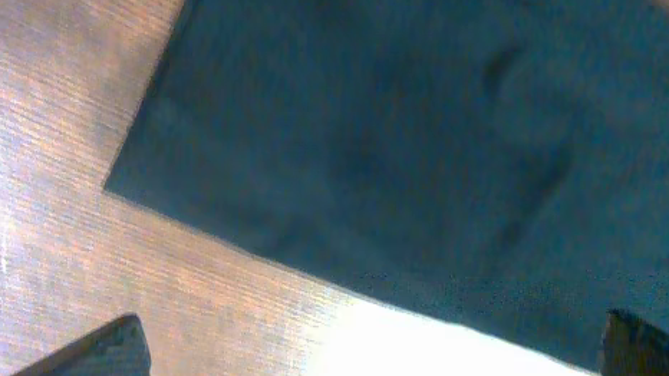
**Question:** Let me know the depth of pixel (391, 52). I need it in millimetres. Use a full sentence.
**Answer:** Pixel (391, 52) lies at roughly 145 millimetres from the camera.

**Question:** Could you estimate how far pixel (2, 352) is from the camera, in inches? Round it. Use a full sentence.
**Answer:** Pixel (2, 352) appears at a camera distance of 6 inches.

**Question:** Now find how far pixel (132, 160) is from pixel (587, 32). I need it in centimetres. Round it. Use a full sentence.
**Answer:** A string stretched from pixel (587, 32) to pixel (132, 160) would measure 15 centimetres.

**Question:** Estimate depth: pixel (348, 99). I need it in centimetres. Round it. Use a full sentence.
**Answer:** The estimated depth of pixel (348, 99) from the camera is 15 centimetres.

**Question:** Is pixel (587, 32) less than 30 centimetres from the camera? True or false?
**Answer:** True.

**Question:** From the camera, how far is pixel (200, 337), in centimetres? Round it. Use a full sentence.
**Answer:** From the lens, pixel (200, 337) is about 17 centimetres away.

